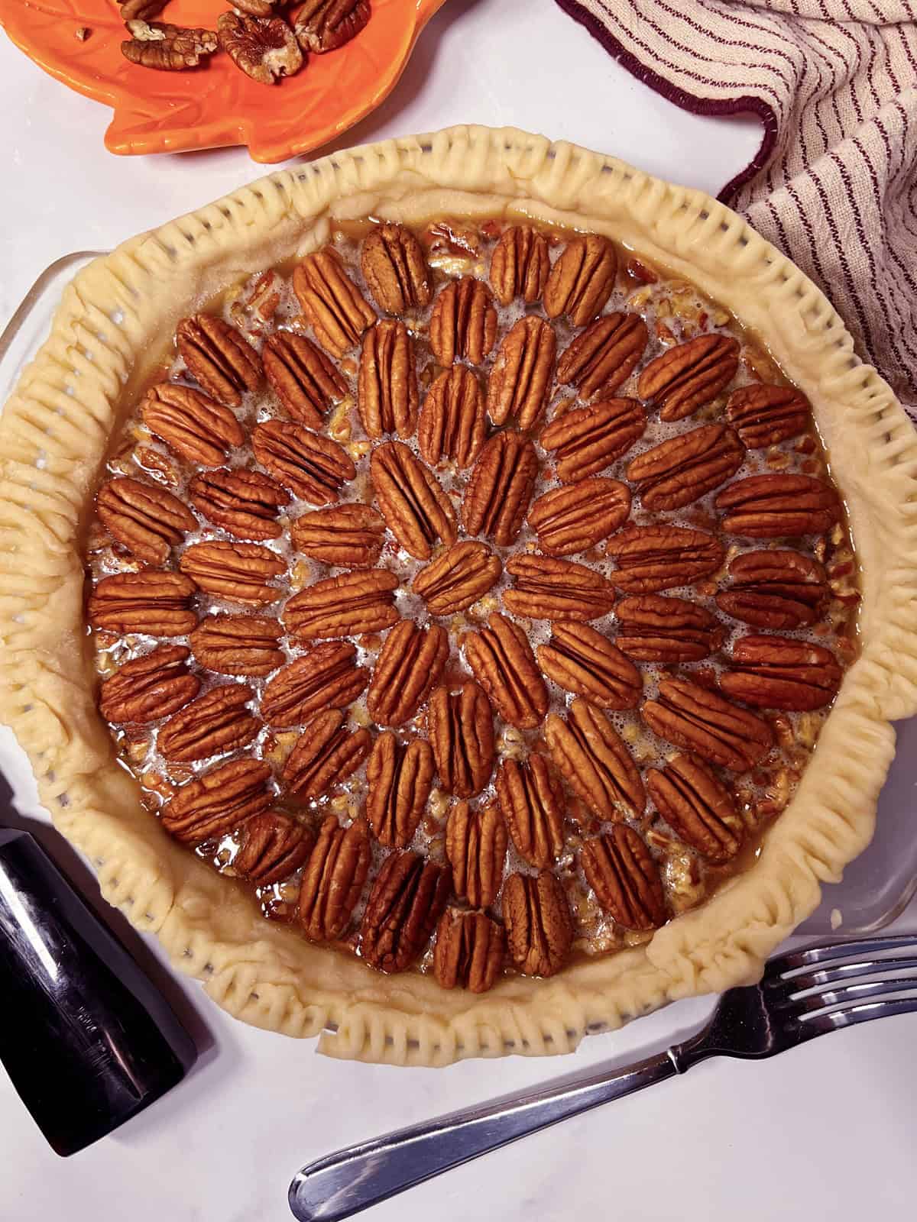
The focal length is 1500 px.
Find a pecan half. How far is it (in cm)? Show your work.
Pixel: (708, 725)
Opposite edges: (647, 700), (767, 753)
Size in the image = √((767 − 647)² + (753 − 700)²) = 131 px
True size ≈ 3.4 cm
Depth = focal length × true size ÷ size in the image = 1500 × 3.4 ÷ 131 = 38.9 cm
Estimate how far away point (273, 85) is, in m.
0.443
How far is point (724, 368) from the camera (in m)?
0.400
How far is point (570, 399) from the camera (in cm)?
40.6
